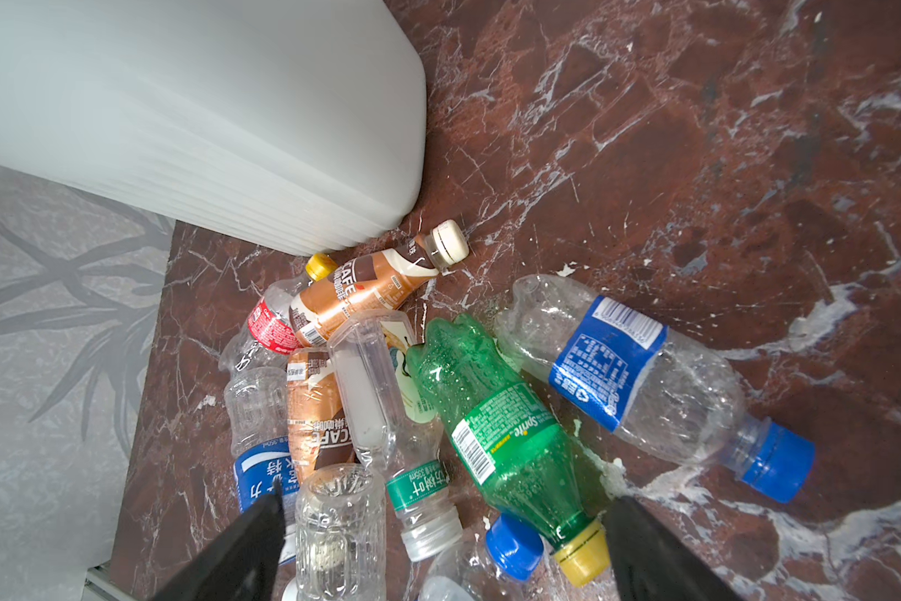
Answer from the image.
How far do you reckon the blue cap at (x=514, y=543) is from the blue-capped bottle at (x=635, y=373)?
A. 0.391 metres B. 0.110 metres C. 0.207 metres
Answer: B
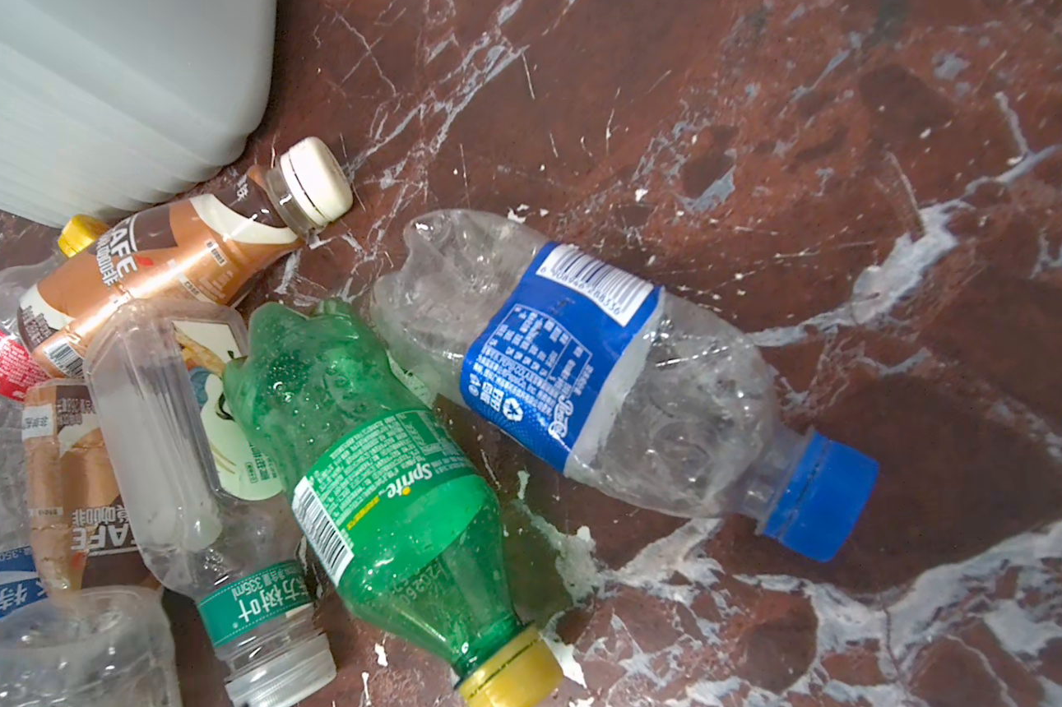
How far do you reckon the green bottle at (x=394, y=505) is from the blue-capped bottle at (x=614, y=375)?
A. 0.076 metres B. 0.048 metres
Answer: A
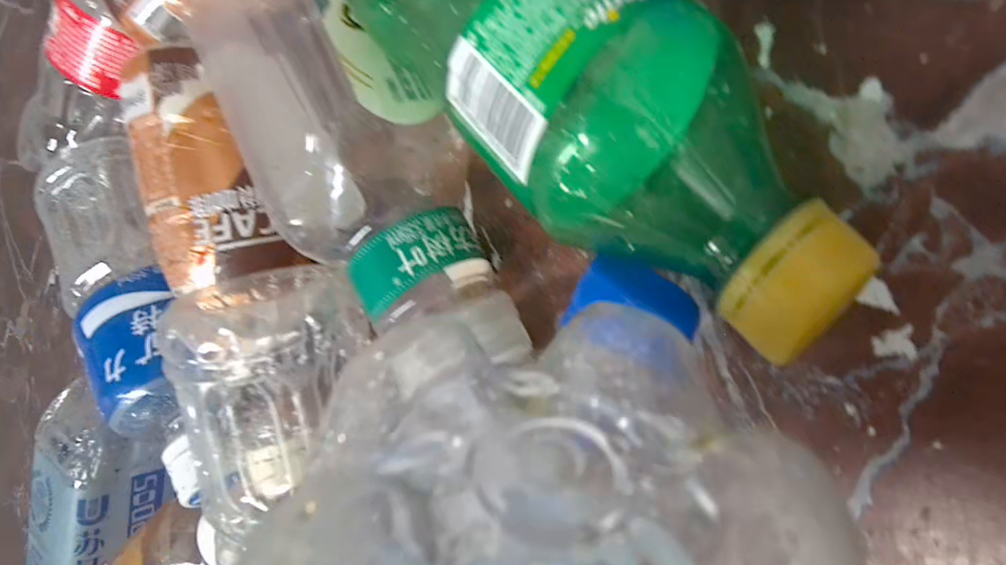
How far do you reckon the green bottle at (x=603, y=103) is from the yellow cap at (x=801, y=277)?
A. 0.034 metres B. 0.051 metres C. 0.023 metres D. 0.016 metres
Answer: B
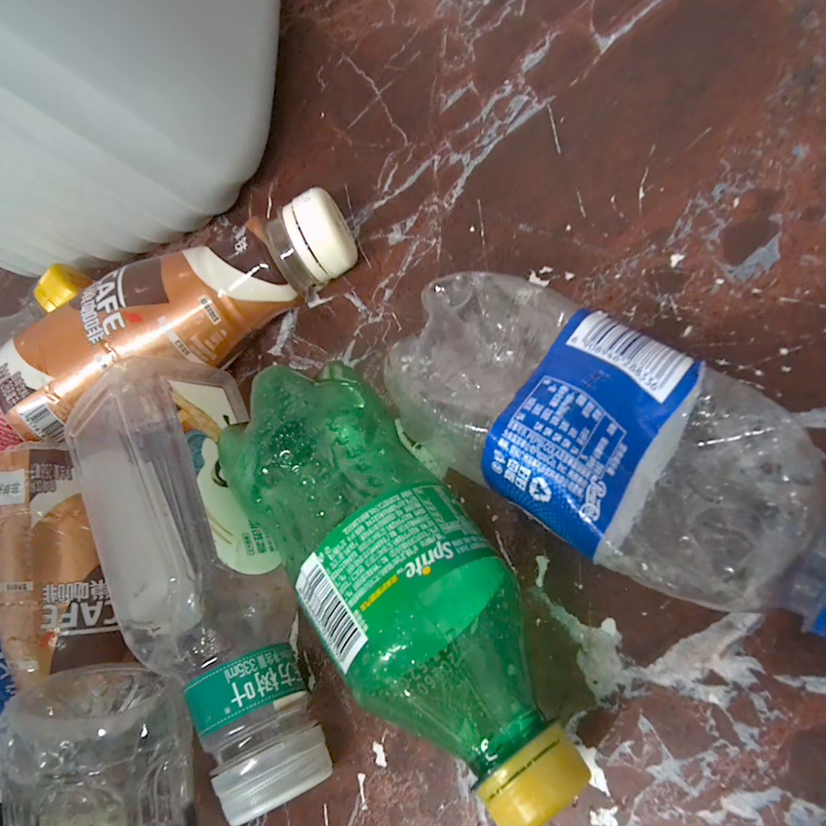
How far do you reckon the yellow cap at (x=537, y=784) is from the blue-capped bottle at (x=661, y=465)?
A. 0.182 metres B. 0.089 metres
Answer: B
